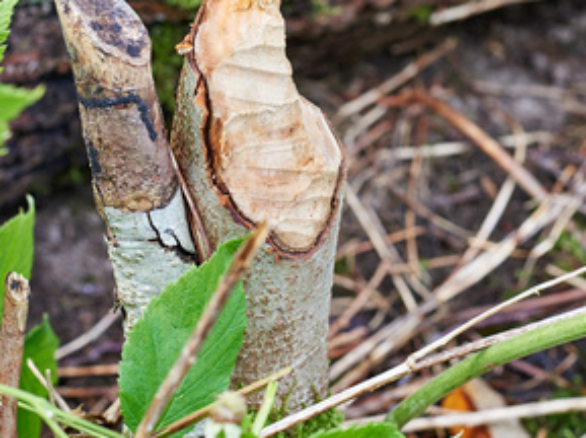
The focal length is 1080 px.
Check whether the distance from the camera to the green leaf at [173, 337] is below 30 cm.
No.
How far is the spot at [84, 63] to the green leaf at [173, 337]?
Roughly 11.2 cm in a straight line.
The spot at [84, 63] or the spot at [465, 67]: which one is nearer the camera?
The spot at [84, 63] is closer.
